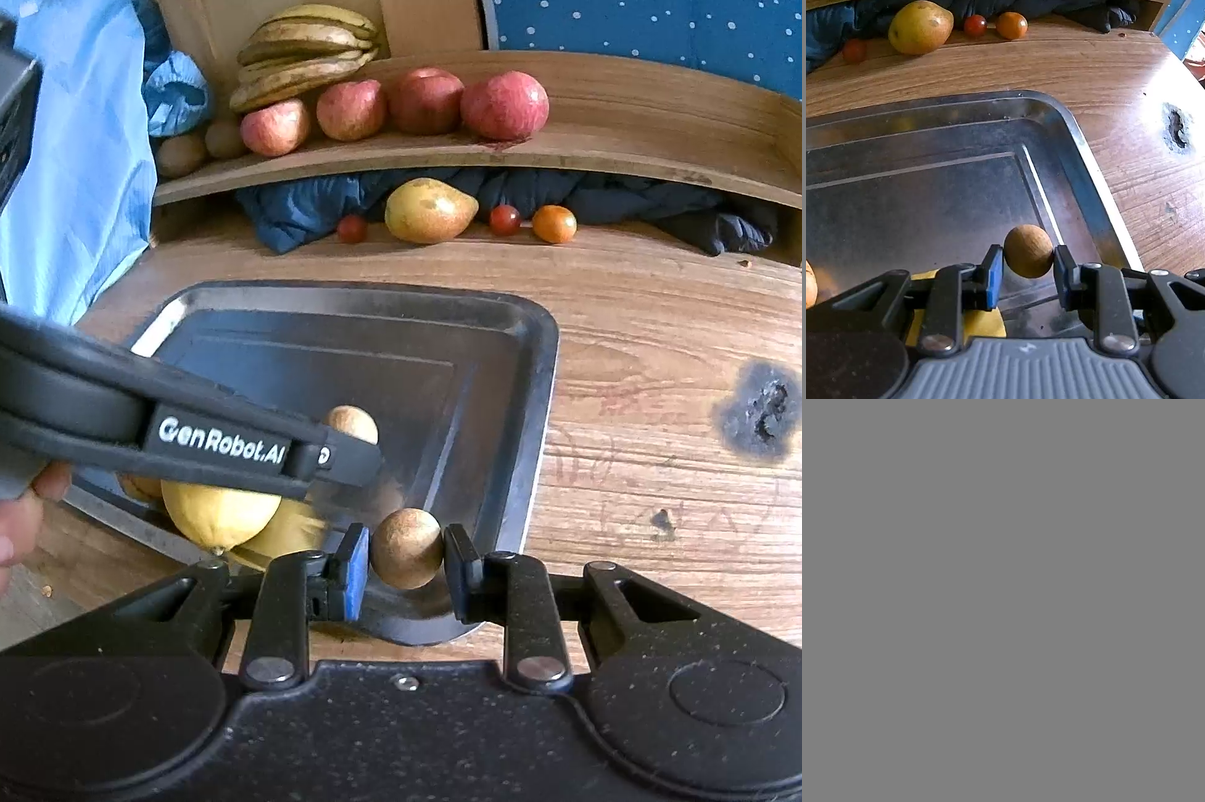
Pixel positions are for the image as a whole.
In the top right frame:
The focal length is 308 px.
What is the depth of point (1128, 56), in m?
0.35
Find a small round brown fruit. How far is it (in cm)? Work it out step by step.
Location: (1028, 251)
Opposite edges: (1028, 224), (1028, 278)
Span in pixels = 278 - 224 = 54 px
Real span ≈ 2.7 cm
Depth = focal length · real span / span in pixels = 308 · 2.7 / 54 = 15.4 cm
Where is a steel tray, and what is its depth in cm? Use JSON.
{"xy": [1067, 117], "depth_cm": 24.6}
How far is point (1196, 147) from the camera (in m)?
0.29
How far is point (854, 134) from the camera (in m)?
0.20
